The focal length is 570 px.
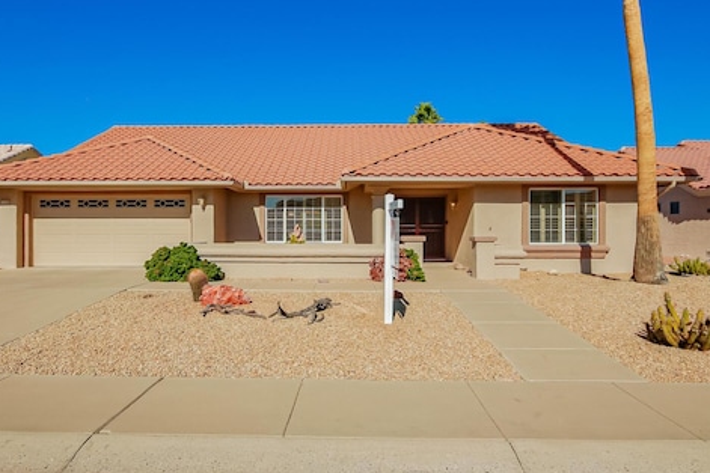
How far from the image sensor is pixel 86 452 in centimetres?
451

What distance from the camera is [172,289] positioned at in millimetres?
12458

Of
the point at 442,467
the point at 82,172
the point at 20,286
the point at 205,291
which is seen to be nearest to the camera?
the point at 442,467

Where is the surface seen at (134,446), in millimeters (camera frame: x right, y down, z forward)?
(-1821, 1739, 4622)

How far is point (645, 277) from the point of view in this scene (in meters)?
13.8

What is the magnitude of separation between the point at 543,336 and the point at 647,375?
1.94m

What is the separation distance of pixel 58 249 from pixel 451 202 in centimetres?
1265

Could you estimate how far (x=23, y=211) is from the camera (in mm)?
17393

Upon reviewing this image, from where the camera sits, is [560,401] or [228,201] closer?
[560,401]

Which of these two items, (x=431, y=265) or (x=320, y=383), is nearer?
(x=320, y=383)

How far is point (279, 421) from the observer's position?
17.3 feet

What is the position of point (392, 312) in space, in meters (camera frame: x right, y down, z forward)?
(0.62, 1.28, 9.62)

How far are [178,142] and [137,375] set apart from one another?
60.6ft

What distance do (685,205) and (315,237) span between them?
1758 centimetres

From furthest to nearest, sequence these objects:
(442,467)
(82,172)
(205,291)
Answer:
(82,172), (205,291), (442,467)

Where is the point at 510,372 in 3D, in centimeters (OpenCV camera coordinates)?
(192, 170, 718)

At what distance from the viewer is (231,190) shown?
62.1 feet

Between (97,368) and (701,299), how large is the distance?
11.5m

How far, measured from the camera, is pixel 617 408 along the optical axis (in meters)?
5.86

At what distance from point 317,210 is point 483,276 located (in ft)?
22.4

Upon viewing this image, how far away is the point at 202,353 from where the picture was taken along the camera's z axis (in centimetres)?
775

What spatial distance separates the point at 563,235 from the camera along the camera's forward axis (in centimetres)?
1718

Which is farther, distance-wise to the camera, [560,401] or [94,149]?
[94,149]
